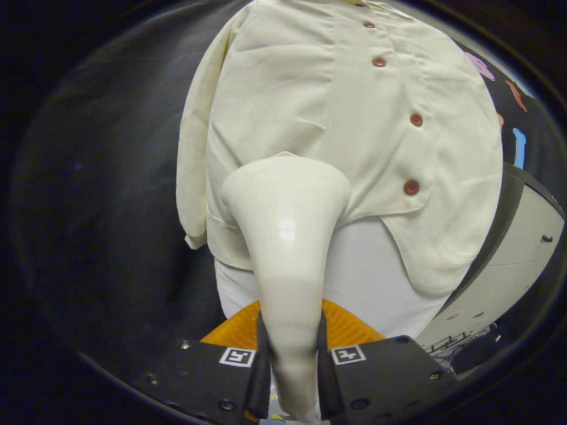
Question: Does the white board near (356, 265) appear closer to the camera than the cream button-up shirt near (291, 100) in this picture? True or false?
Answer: False.

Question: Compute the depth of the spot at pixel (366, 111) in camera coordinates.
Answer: 12.7 centimeters.

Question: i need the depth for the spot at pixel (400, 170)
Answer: 13.9 centimeters.

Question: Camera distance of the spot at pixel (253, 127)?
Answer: 15.0 centimeters.

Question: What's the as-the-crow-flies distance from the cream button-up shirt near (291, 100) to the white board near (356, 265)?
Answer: 19.0 centimeters.

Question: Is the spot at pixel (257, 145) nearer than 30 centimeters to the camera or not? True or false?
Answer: True.

